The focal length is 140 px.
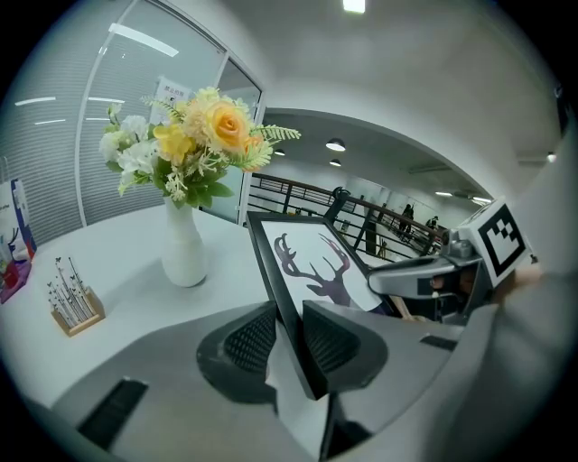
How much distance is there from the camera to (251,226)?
156mm

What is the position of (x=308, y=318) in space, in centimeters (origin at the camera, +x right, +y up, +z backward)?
(1.6, -7.0, -9.8)

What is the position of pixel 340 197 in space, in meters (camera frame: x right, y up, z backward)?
(0.608, 0.420, -1.525)

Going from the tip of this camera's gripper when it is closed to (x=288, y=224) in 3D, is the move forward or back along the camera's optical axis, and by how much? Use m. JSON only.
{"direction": "forward", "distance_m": 0.075}

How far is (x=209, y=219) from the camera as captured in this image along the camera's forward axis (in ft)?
2.030

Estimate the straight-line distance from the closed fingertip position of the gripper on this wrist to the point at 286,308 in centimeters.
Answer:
1.9

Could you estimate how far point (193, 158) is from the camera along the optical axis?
12.8cm

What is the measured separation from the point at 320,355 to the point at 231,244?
457 millimetres

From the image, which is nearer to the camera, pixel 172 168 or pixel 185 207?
pixel 172 168

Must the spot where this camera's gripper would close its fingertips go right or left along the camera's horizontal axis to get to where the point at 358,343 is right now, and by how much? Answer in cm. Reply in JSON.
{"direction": "right", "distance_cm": 2.4}

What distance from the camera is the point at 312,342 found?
0.089 meters

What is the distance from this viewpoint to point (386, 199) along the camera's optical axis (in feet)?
16.217

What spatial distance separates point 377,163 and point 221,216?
534.2 cm

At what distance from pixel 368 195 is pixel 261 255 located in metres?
6.180

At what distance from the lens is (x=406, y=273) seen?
111mm

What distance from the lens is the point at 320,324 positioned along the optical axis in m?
0.081

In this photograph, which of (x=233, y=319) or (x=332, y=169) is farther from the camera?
(x=332, y=169)

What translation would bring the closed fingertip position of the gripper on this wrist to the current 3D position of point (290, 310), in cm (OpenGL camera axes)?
(-0.6, -1.8, -0.4)

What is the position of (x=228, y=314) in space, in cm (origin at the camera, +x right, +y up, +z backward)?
(-3.9, -5.4, -7.7)

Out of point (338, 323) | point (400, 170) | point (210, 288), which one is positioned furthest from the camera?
point (400, 170)

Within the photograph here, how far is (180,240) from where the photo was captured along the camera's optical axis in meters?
0.217

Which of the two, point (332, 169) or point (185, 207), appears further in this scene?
point (332, 169)

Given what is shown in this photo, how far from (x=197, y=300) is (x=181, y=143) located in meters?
0.280

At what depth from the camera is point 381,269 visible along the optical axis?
14.5 centimetres

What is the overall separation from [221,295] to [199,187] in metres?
0.225

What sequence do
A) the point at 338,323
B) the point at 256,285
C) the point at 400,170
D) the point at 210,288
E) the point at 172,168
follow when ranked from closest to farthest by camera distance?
the point at 338,323
the point at 172,168
the point at 210,288
the point at 256,285
the point at 400,170

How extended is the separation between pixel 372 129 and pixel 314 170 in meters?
3.630
